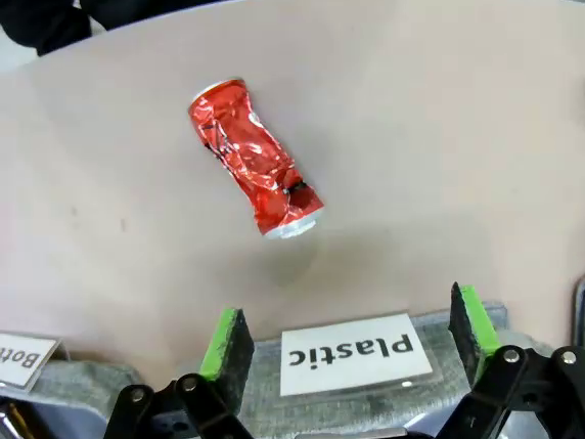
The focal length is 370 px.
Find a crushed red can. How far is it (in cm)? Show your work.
Pixel: (257, 172)
Endpoints: (207, 89), (302, 233)
Apparent size = sqrt((302 - 207)**2 + (233 - 89)**2) = 173 px
True size ~ 12.5 cm
Depth = focal length * true size / apparent size = 370 * 12.5 / 173 = 26.7 cm
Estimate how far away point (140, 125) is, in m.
0.293
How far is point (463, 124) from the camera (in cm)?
31.1
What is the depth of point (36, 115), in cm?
28.4
